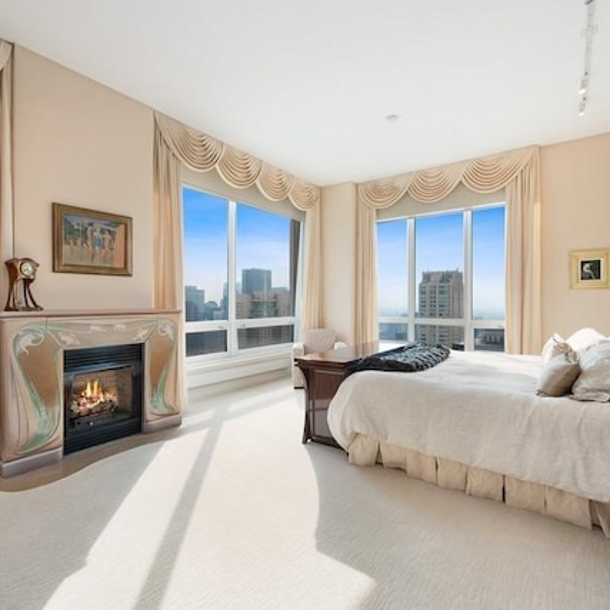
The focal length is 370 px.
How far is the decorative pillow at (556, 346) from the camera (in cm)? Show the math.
Edges: (541, 354), (574, 354)
Actual size ~ 24.5 cm
Size in the image = 574 - 541 = 33 px
Depth = focal length * actual size / size in the image = 370 * 24.5 / 33 = 274.7 cm
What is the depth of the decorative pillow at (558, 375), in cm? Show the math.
Edges: (560, 354), (560, 397)
Actual size ~ 25.7 cm
Size in the image = 397 - 354 = 43 px
Depth = focal length * actual size / size in the image = 370 * 25.7 / 43 = 221.1 cm
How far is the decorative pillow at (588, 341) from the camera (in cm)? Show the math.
Edges: (570, 347), (598, 331)
Actual size ~ 28.2 cm
Size in the image = sqrt((598 - 570)**2 + (347 - 331)**2) = 32 px
Depth = focal length * actual size / size in the image = 370 * 28.2 / 32 = 326.1 cm
